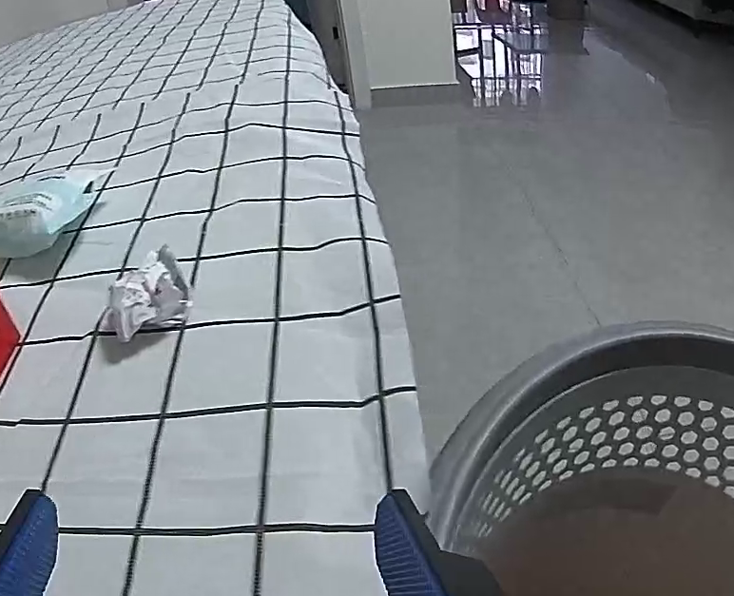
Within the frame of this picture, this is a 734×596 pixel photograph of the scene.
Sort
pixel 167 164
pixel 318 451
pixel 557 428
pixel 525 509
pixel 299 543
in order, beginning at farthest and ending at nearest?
pixel 167 164 → pixel 525 509 → pixel 557 428 → pixel 318 451 → pixel 299 543

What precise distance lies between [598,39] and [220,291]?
12.063ft

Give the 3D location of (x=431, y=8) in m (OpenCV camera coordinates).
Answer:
(0.313, -1.139, 2.120)

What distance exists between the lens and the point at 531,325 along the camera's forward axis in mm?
1318

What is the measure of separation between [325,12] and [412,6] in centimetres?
49.4

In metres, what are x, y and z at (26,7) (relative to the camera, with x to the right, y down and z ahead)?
(-1.078, -1.054, 1.584)

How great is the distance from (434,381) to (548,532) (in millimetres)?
890

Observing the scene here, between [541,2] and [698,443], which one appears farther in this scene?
[541,2]

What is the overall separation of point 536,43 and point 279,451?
342.1 cm

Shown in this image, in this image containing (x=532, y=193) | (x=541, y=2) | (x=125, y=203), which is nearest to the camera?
(x=125, y=203)

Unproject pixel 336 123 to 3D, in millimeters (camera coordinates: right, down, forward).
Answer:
(-17, -119, 389)

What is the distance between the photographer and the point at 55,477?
0.173 m

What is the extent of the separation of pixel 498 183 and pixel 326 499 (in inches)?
68.72

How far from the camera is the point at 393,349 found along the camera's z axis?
0.210 metres

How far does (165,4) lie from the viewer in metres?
0.890

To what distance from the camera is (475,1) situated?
12.515ft

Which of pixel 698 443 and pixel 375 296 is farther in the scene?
pixel 698 443

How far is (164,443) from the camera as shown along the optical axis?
0.606 feet

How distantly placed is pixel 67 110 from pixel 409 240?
1162mm

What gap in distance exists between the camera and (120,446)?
0.606ft

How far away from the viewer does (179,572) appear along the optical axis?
0.148 meters

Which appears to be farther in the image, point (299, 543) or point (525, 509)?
point (525, 509)

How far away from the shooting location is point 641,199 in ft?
5.712
